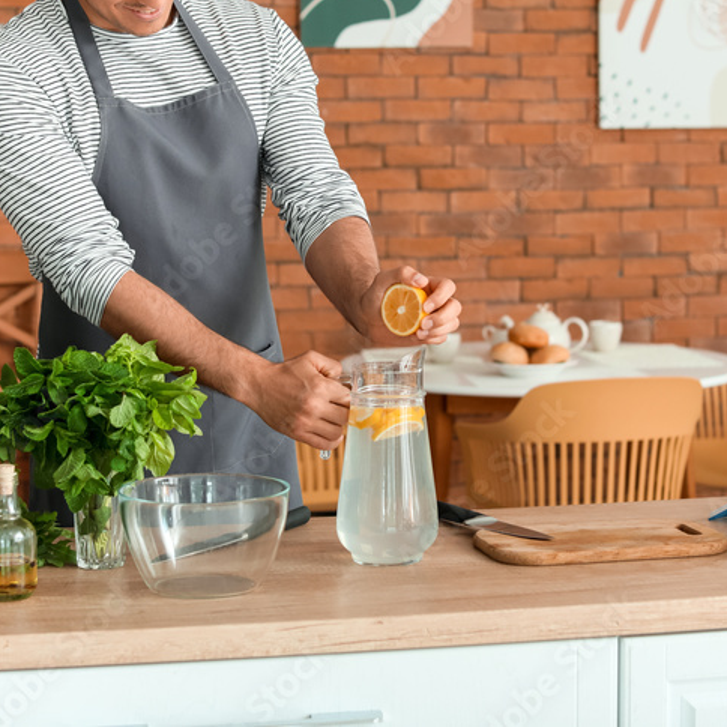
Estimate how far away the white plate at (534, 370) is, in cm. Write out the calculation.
Edge pixels: (497, 369), (575, 363)
True size ≈ 21.0 cm
Size in the image = √((575 - 497)² + (369 - 363)²) = 78 px
Focal length ≈ 1360 px
Depth = focal length · true size / size in the image = 1360 · 21.0 / 78 = 366.2 cm
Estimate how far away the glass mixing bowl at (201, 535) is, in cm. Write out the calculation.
Edge pixels: (120, 511), (287, 511)
True size ≈ 17.2 cm
Size in the image = 287 - 120 = 167 px
Depth = focal length · true size / size in the image = 1360 · 17.2 / 167 = 140.1 cm
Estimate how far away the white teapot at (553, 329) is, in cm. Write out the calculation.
Edge pixels: (530, 315), (588, 340)
True size ≈ 18.4 cm
Size in the image = √((588 - 530)² + (340 - 315)²) = 63 px
Depth = focal length · true size / size in the image = 1360 · 18.4 / 63 = 397.2 cm
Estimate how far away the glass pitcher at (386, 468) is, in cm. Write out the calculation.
Edge pixels: (376, 347), (389, 564)
True size ≈ 24.0 cm
Size in the image = √((389 - 376)² + (564 - 347)²) = 217 px
Depth = focal length · true size / size in the image = 1360 · 24.0 / 217 = 150.4 cm
